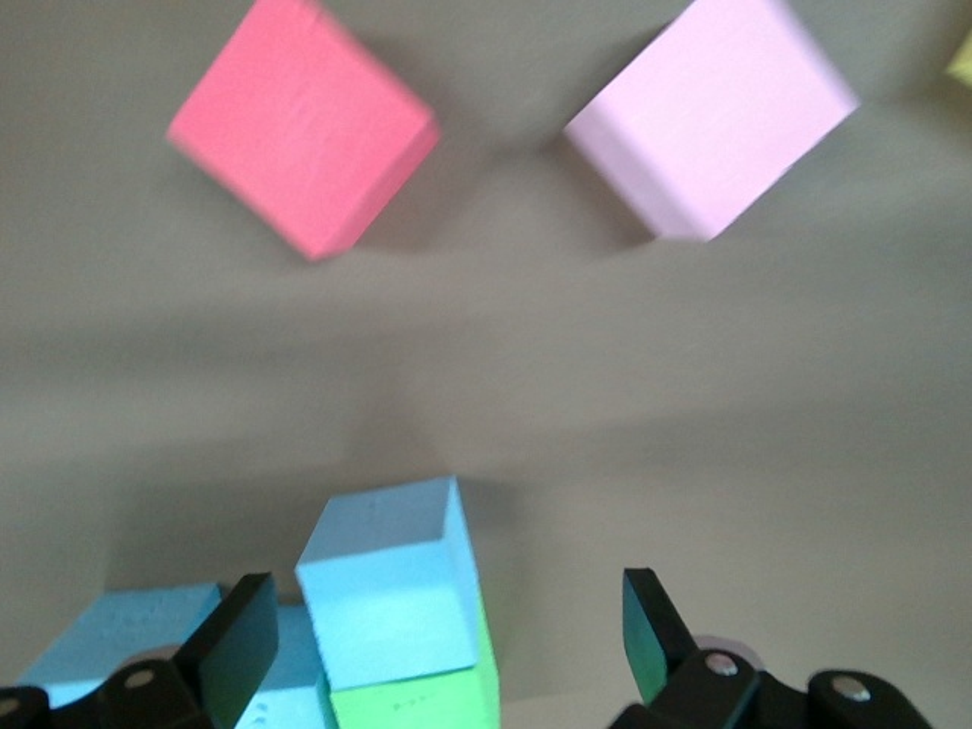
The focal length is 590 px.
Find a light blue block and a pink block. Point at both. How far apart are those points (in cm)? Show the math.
Light blue block: at (386, 568), depth ≈ 22.5 cm
Pink block: at (295, 120), depth ≈ 18.4 cm
Difference in the image plane ≈ 15.6 cm
Depth difference = 22.5 - 18.4 = 4.1 cm
Total distance = √(difference in the image plane² + depth difference²) = √(15.6² + 4.1²) = 16.1 cm
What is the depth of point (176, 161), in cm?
24.2
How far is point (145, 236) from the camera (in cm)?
25.0
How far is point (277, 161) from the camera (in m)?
0.187
